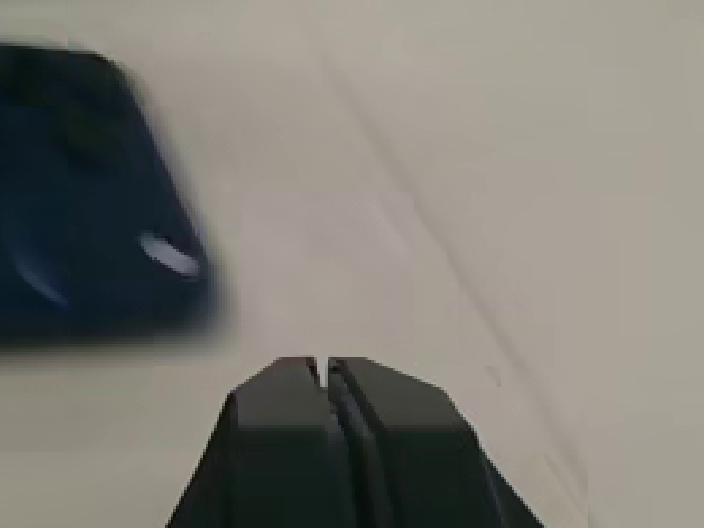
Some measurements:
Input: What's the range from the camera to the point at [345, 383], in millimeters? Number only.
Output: 89
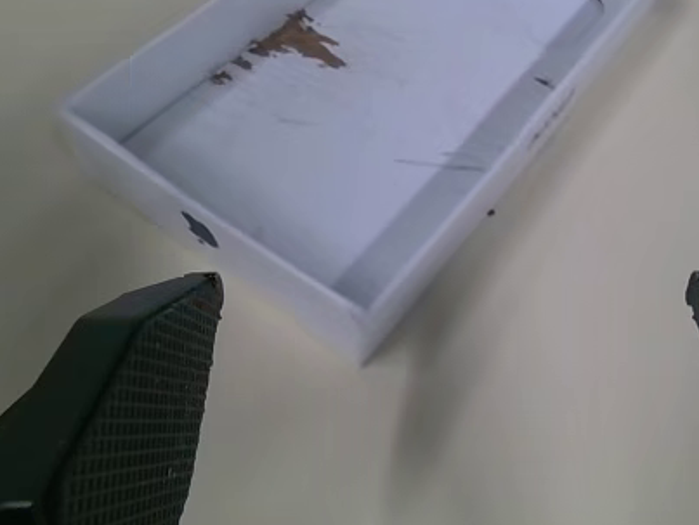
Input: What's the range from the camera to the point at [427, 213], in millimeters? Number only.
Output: 200
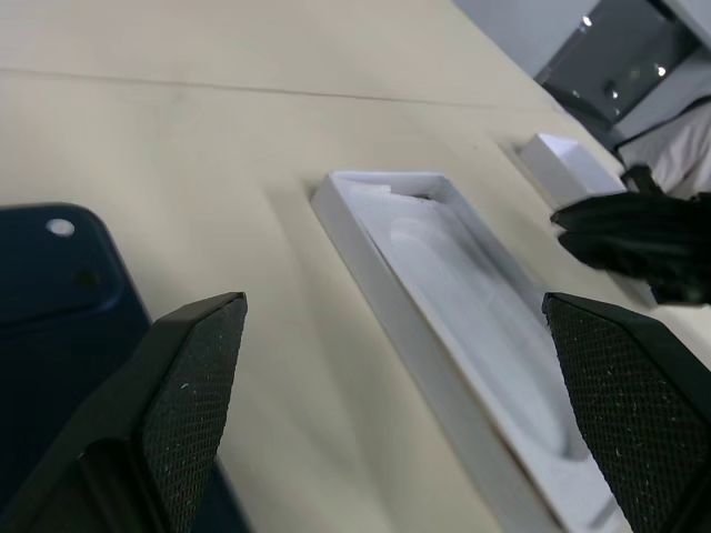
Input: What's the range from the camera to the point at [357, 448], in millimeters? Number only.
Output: 147
